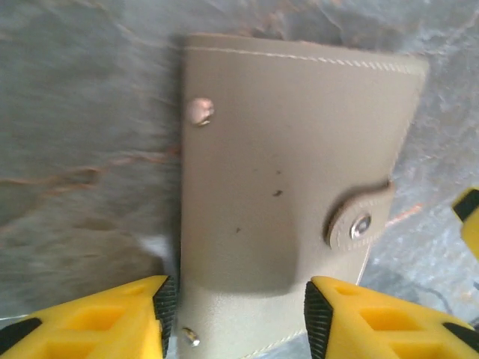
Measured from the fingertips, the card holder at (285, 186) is 3.7 centimetres away.
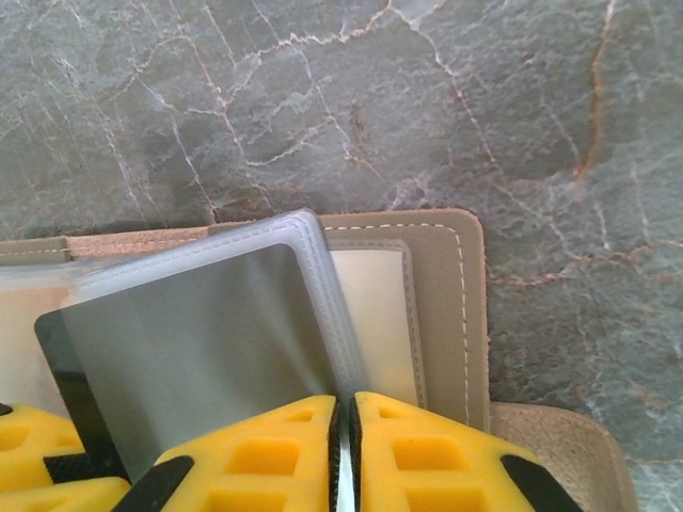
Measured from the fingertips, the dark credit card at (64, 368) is 7.2 centimetres away.
